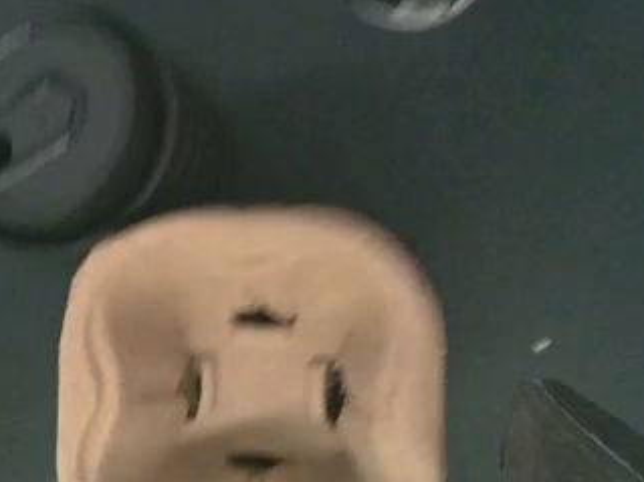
How far is the surface at (x=51, y=261) from me, looking through this camera?
Answer: roughly 304 millimetres
For the surface at (x=527, y=97) and the surface at (x=112, y=192), how much farther from the camera is the first?
Answer: roughly 59 millimetres
the surface at (x=523, y=25) further than 600 millimetres from cam
Return a boolean.
Answer: false
So how far away from us is the surface at (x=196, y=97) in this picture?
Answer: roughly 275 millimetres
Compute the depth of the surface at (x=319, y=448) in camera coordinates.
Answer: roughly 260 millimetres
Is the surface at (x=564, y=172) nearer than 600 millimetres to the camera or not? Return a boolean.
Answer: true
